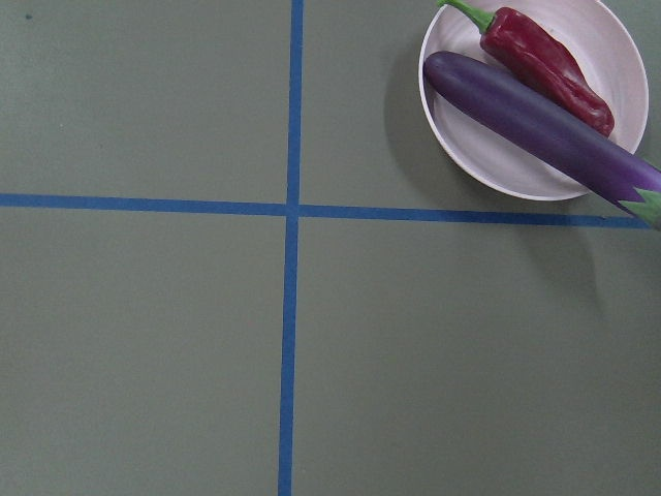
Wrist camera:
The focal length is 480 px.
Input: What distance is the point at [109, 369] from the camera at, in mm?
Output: 357mm.
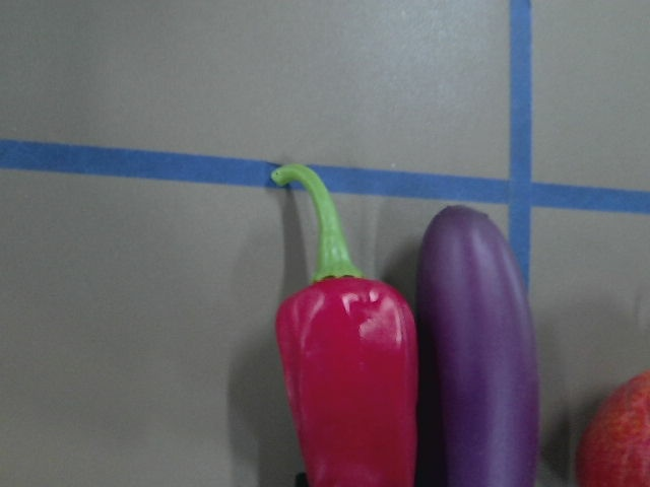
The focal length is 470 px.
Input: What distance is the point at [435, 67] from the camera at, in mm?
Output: 186mm.
